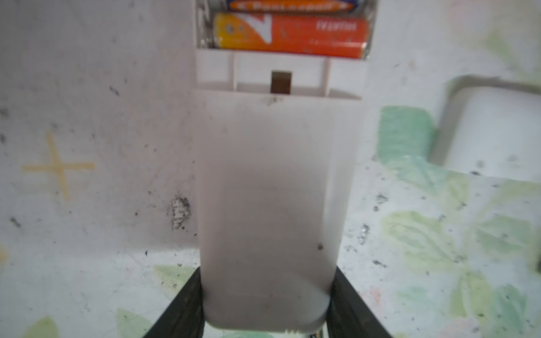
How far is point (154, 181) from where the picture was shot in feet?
0.324

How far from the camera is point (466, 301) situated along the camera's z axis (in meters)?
0.134

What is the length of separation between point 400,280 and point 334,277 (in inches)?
2.68

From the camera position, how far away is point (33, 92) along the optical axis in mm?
84

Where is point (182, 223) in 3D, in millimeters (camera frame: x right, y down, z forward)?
(-47, 27, 106)

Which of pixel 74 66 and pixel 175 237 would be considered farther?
pixel 175 237

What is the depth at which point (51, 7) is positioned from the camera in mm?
76

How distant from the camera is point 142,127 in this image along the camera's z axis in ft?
0.299

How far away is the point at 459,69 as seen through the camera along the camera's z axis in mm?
92

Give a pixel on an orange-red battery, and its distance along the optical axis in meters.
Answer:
[292, 35], 0.054 meters

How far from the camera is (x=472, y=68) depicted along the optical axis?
0.093 meters

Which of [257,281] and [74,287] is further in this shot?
[74,287]

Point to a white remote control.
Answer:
(275, 192)

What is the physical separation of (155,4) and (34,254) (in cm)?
13.6

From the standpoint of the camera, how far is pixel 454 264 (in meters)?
0.124

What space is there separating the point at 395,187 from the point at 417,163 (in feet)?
0.050

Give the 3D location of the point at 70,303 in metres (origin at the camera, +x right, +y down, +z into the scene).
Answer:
(-0.117, 0.074, 0.117)

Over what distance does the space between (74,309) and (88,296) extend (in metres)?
0.013
